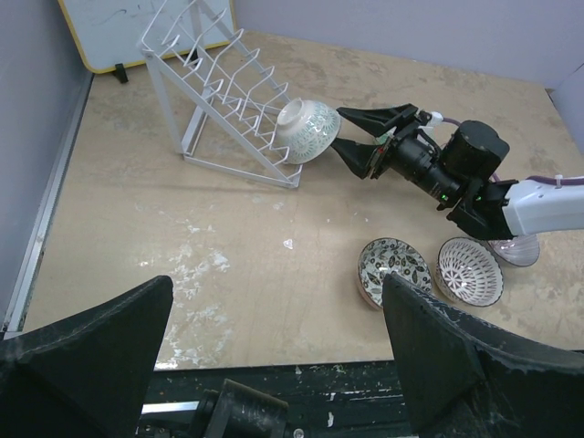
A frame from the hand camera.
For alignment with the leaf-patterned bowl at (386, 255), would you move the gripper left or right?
right

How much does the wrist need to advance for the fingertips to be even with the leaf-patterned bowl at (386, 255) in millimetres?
257 millimetres

